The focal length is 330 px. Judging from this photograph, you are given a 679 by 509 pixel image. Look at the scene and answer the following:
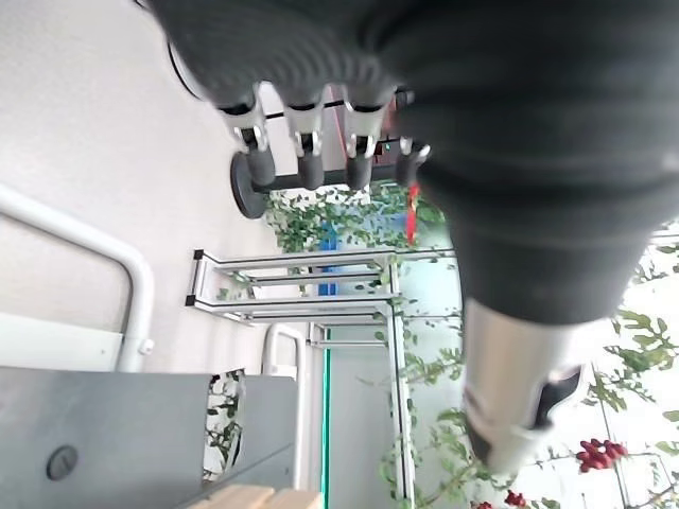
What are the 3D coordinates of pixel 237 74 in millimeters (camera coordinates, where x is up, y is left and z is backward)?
(52, 29, -87)

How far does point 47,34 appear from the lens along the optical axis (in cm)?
62.6

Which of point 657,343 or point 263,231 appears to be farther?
point 263,231

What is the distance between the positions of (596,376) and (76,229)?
127.2cm

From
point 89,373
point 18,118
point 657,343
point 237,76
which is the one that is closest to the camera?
point 237,76

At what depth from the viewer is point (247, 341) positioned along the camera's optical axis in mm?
1211

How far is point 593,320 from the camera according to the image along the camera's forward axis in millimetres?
67

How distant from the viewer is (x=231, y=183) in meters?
1.242

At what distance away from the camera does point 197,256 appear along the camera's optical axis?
99.0 cm

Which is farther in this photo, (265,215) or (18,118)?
(265,215)

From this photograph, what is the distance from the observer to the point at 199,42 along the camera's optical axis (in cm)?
7.8

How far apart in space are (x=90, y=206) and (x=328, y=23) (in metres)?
0.803

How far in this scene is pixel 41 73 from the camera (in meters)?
0.609

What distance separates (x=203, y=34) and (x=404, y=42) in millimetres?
47

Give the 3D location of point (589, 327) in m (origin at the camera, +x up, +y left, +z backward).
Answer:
(-0.011, -0.049, -0.068)

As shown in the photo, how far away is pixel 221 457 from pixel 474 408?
405mm

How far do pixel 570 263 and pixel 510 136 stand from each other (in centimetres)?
2.6

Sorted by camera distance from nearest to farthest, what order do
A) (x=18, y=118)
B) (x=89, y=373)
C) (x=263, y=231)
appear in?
(x=89, y=373) → (x=18, y=118) → (x=263, y=231)

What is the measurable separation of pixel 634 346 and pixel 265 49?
1.218 metres

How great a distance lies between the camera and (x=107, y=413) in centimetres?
25.7

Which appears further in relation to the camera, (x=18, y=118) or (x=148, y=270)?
(x=148, y=270)

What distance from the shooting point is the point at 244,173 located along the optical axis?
1309 millimetres

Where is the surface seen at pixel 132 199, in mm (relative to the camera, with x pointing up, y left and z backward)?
(172, 505, -784)
